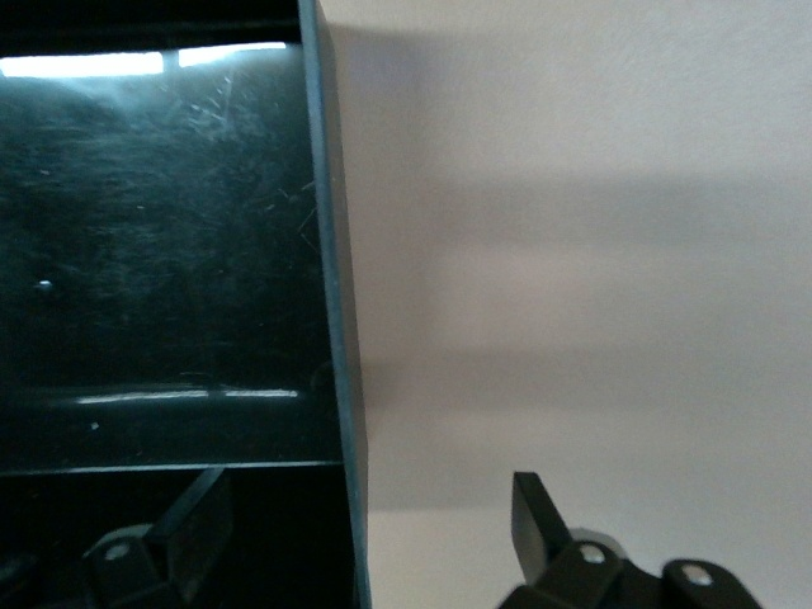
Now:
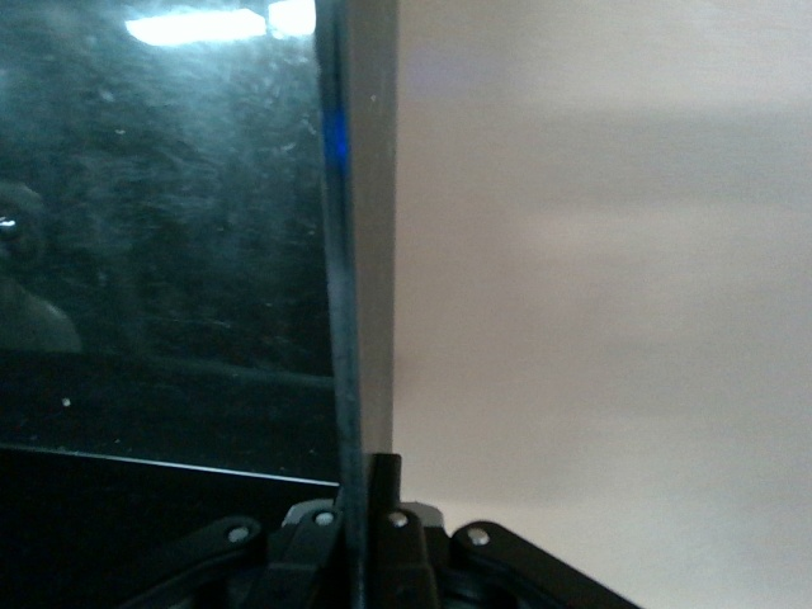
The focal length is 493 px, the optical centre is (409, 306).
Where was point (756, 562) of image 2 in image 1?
[642, 539]
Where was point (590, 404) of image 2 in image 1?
[489, 393]
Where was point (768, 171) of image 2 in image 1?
[614, 195]
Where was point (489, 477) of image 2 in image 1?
[405, 464]
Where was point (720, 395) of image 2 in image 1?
[596, 384]
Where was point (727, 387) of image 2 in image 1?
[602, 377]
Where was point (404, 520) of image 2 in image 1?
on the gripper
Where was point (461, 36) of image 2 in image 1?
[366, 82]
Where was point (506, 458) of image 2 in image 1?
[419, 445]
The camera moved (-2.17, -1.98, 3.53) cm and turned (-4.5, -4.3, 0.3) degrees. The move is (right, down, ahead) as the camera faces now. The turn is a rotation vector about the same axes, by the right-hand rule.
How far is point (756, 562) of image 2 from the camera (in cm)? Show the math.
In image 1: (642, 539)
Lens distortion: small
With the camera's turn undone = (642, 539) rotated by (4.5, 4.3, -0.3) degrees = (681, 500)
Parallax in x = 681 - 756 = -75 px
Pixels from centre = 681 - 409 = 272 px
Depth = (focal length * move right - pixels from centre * move ahead) / parallax = (493 * (-2.17) - 272 * 3.53) / (-75) = (-1069.81 - 960.16) / (-75) = -2029.97 / (-75) = 27.1 cm
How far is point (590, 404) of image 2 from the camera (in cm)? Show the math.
In image 1: (489, 393)
Lens distortion: small
With the camera's turn undone = (489, 393) rotated by (4.5, 4.3, -0.3) degrees = (527, 354)
Parallax in x = 527 - 590 = -63 px
Pixels from centre = 527 - 409 = 118 px
Depth = (focal length * move right - pixels from centre * move ahead) / parallax = (493 * (-2.17) - 118 * 3.53) / (-63) = (-1069.81 - 416.54) / (-63) = -1486.35 / (-63) = 23.6 cm
